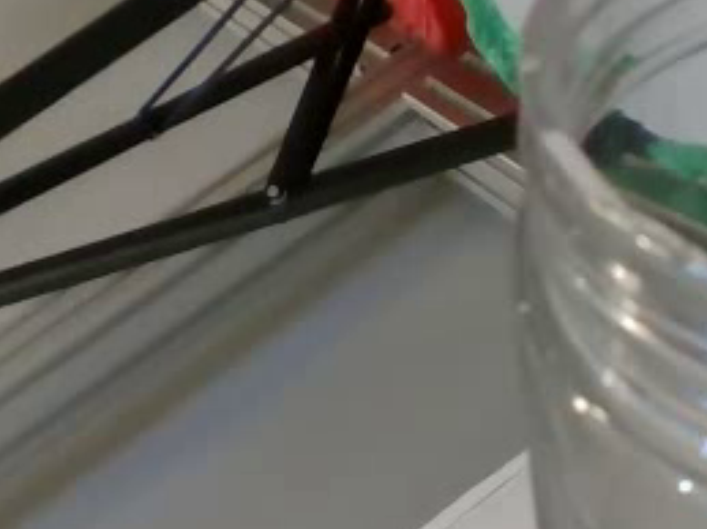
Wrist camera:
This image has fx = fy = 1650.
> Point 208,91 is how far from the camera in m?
Point 208,91 lies at roughly 0.940 meters from the camera.
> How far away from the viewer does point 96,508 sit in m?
Looking through the camera, point 96,508 is about 0.950 meters away.
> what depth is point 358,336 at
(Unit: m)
Measured from the camera, point 358,336 is 0.967 meters away.
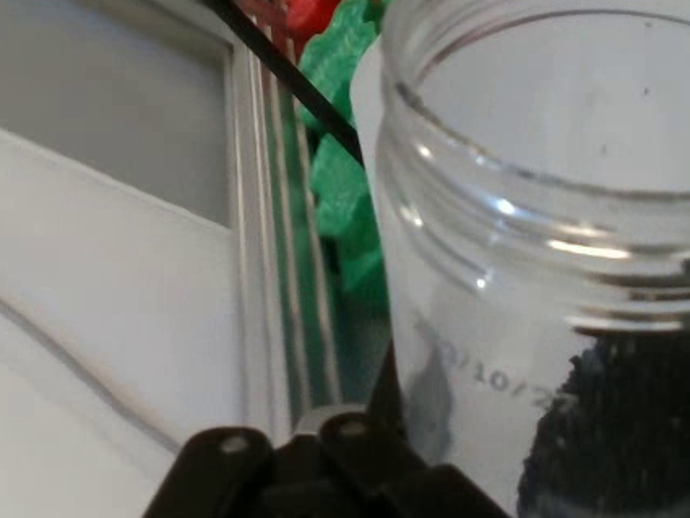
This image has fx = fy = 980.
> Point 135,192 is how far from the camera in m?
Point 135,192 lies at roughly 0.830 meters from the camera.
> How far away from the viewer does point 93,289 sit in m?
Looking through the camera, point 93,289 is about 0.729 meters away.
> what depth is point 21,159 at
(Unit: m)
Measured from the camera, point 21,159 is 0.769 meters away.
